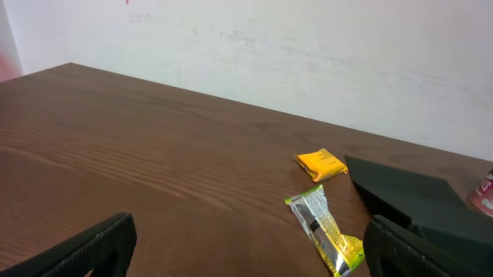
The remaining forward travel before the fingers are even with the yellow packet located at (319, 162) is 281 millimetres.
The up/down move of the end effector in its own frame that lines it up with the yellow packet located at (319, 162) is 144 millimetres down.
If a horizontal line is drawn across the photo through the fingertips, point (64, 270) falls below it.
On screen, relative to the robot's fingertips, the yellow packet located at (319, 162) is higher.
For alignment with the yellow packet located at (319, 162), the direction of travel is right.
